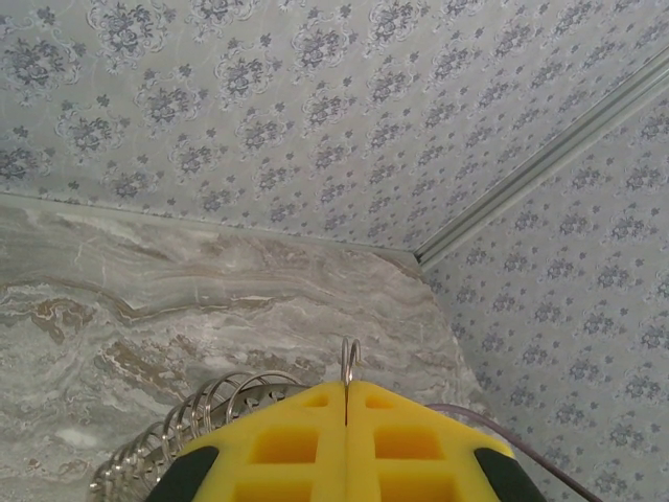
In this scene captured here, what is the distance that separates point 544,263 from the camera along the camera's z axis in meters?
0.80

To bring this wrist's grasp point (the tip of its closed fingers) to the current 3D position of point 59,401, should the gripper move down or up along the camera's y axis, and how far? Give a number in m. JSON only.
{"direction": "down", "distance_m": 0.099}

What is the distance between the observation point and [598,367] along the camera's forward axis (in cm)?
71.3

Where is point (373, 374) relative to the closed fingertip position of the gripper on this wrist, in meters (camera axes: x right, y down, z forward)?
(0.051, 0.154, 0.537)

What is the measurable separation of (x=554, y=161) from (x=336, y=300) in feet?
1.64

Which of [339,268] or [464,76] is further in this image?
[339,268]

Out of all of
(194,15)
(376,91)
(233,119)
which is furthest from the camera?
(376,91)

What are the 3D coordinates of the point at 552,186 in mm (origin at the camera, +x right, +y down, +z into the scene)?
(415, -127, 794)

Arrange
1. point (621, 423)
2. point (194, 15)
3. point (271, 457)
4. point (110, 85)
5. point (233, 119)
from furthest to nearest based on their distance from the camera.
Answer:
1. point (621, 423)
2. point (233, 119)
3. point (110, 85)
4. point (194, 15)
5. point (271, 457)

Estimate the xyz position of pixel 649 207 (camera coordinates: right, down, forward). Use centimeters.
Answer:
(51.9, -7.4, 67.9)

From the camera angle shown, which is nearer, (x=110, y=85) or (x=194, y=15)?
(x=194, y=15)

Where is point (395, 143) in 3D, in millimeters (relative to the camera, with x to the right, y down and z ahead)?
(85, -164, 624)

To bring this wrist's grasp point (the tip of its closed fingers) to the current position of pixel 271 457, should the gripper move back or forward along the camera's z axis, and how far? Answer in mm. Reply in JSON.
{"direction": "back", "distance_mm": 21}

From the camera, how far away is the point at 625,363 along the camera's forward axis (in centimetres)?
68.4

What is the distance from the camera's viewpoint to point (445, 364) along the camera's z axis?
76.0 centimetres

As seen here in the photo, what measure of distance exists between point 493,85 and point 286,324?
1.492 ft

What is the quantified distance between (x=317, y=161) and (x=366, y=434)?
553mm

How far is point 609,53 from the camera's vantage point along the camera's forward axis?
0.62 metres

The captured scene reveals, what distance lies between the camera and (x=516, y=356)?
818 mm

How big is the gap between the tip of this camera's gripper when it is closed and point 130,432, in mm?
379

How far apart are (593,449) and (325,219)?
61.6cm

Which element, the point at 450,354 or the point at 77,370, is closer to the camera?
the point at 77,370

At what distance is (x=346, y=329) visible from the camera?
2.138 ft

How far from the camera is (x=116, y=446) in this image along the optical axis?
0.37m

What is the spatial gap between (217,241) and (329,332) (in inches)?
8.44

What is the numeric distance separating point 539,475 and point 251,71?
83.9 cm

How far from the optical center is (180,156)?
0.50m
